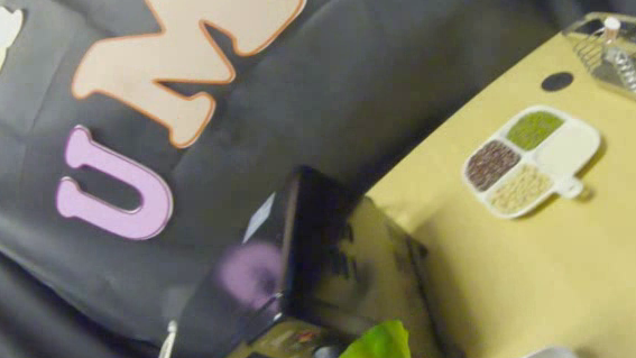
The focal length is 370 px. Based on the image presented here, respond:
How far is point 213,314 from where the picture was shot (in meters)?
0.33

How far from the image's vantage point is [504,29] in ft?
1.74

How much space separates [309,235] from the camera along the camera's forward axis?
0.969 feet

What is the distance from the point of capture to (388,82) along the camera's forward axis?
0.60 metres

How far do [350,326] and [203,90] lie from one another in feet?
1.76

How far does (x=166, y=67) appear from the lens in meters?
0.58

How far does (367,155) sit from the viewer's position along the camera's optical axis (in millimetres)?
681

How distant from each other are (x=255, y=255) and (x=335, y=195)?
11.1 cm

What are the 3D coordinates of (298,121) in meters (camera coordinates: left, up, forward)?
(0.037, 0.117, 0.649)

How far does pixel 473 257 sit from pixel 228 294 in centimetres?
25.9

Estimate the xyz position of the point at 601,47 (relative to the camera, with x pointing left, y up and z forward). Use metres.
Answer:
(-0.293, 0.200, 0.302)

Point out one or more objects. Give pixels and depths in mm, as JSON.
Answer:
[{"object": "black toaster oven", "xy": [303, 299], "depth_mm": 229}]

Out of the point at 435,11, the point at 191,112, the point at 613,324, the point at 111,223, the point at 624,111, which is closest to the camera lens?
the point at 613,324

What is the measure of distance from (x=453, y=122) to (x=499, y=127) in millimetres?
103

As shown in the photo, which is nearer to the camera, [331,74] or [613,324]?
[613,324]

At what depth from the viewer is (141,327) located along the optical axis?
961 millimetres

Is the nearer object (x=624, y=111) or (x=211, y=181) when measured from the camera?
(x=624, y=111)

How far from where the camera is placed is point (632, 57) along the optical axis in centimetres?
27.7
